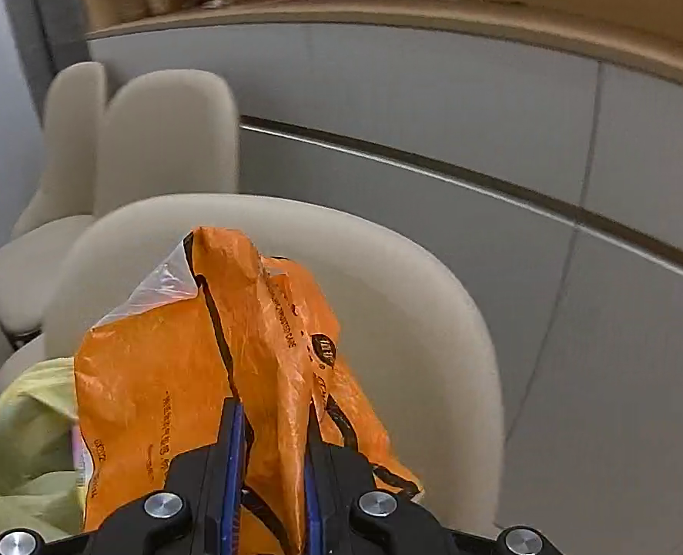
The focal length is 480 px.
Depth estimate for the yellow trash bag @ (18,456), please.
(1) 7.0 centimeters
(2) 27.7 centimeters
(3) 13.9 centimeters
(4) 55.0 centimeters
2

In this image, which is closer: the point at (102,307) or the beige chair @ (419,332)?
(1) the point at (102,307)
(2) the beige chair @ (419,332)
2

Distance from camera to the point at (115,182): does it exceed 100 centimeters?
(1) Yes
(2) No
2

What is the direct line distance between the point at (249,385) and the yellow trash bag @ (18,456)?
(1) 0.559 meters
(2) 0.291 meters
2

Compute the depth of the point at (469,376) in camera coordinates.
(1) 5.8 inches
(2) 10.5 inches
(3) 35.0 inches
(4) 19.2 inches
2

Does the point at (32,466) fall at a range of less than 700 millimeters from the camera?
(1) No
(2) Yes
2

